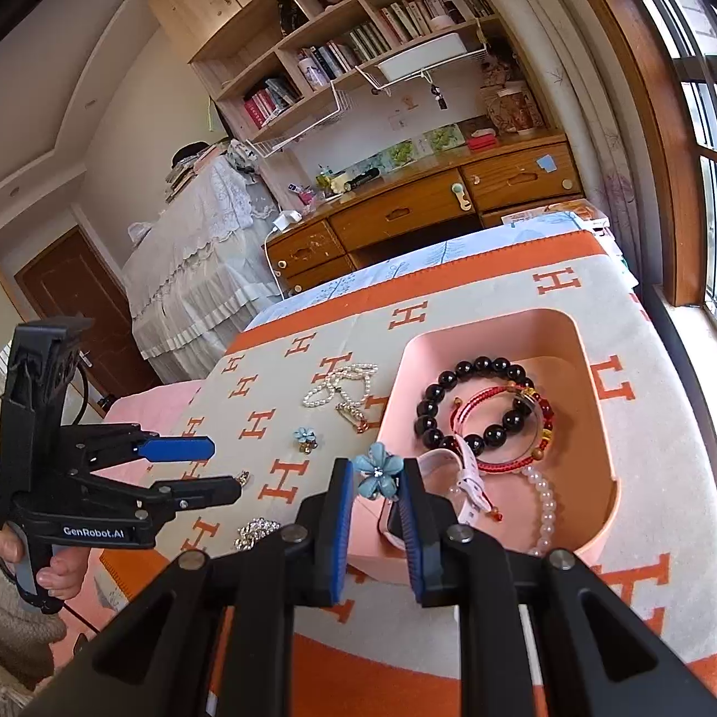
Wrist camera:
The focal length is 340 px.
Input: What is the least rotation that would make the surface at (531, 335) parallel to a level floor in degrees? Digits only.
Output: 88
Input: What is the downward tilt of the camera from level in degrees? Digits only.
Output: 29
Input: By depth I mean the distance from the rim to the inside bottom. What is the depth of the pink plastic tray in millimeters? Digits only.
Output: 44
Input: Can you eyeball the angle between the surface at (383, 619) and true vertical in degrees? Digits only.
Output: 90
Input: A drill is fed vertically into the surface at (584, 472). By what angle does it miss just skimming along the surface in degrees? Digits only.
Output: 81
